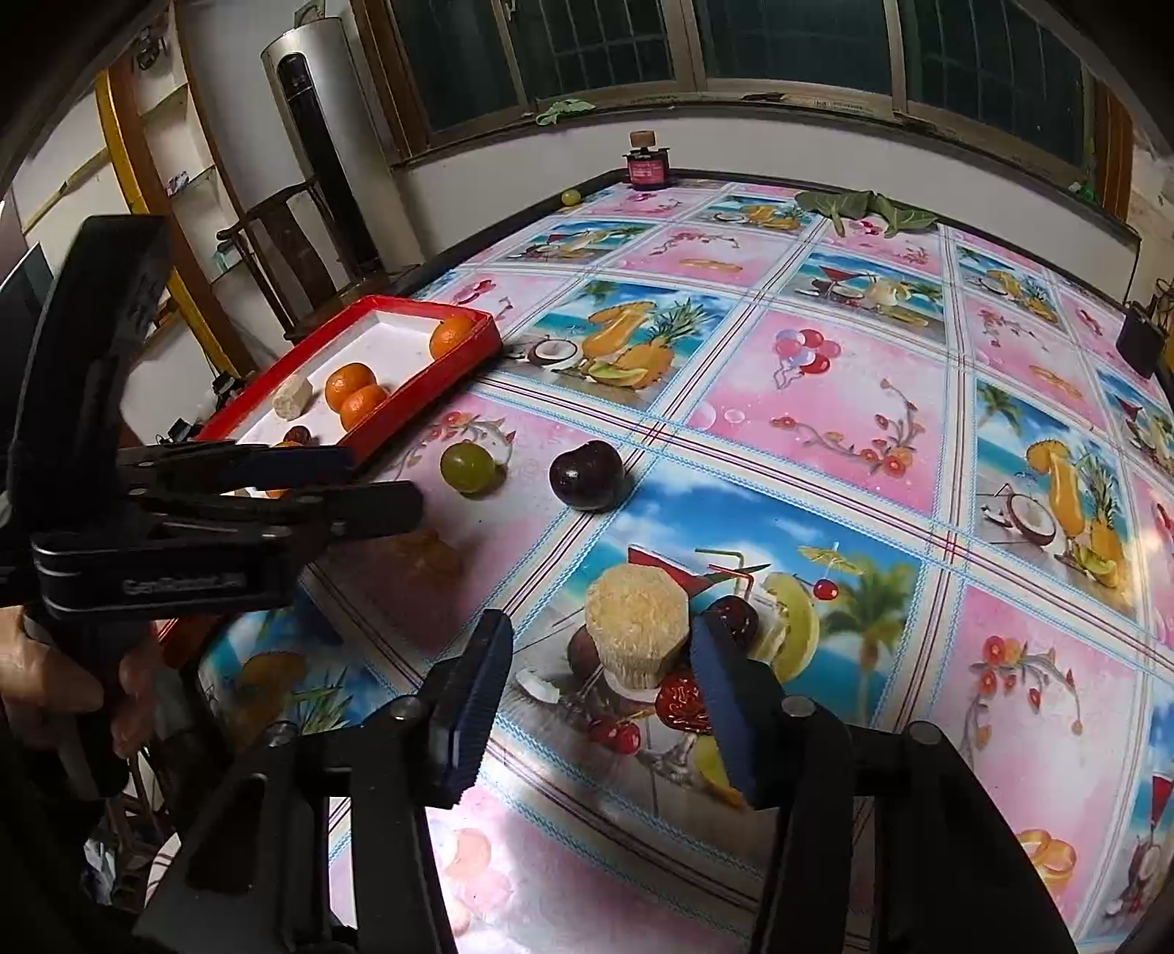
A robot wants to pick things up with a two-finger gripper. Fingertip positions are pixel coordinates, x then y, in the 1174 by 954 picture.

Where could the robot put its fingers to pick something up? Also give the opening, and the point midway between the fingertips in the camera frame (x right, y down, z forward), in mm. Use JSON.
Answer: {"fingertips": [[577, 441], [605, 550]], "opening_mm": 63, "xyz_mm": [-4, -6, 191]}

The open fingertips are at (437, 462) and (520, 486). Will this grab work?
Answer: Yes

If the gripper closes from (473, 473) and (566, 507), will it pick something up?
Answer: No

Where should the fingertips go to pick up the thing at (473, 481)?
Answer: [[448, 510], [496, 446]]

